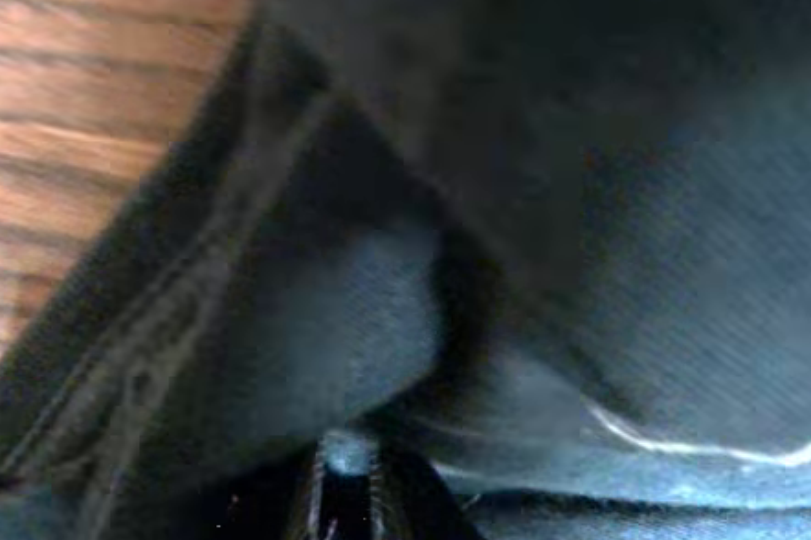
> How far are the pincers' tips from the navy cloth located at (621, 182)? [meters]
approx 0.058 m
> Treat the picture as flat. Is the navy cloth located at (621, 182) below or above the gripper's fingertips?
above
